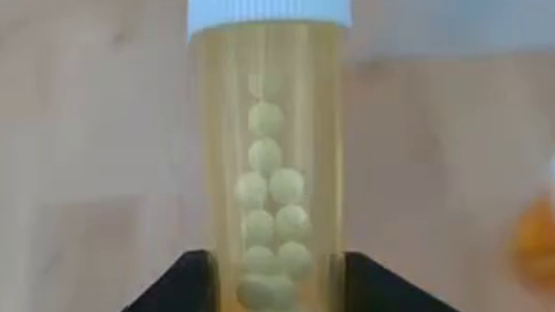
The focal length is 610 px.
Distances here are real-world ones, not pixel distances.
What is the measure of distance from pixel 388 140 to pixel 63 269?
15.6 cm

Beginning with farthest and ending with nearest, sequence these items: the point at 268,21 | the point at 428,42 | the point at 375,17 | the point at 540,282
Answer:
the point at 428,42, the point at 375,17, the point at 540,282, the point at 268,21

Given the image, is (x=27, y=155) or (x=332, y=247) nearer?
(x=332, y=247)

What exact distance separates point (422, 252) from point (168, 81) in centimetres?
14.4

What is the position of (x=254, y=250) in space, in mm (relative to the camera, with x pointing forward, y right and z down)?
(94, -4, 15)

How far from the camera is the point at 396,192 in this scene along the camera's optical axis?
271 millimetres

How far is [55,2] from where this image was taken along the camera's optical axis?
326mm

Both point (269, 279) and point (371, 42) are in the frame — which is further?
point (371, 42)

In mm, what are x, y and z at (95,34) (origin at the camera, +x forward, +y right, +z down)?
(316, -97, -64)

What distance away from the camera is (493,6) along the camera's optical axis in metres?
0.27

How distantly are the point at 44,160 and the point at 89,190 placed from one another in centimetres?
2.9

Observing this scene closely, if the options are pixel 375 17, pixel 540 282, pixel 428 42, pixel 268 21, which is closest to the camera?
pixel 268 21

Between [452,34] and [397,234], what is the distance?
3.80 inches

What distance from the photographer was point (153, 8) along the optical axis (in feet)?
1.06

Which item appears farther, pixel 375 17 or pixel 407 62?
pixel 407 62

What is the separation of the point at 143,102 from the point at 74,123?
0.04m

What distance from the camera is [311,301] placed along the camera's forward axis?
9.5 centimetres

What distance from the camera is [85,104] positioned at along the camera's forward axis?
0.969 feet

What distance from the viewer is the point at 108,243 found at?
0.26 metres

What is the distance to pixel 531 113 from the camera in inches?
11.38

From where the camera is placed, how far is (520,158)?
27.8 centimetres

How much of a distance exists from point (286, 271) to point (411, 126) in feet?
0.67

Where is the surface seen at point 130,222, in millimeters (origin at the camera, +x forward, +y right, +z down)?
(266, -66, 30)
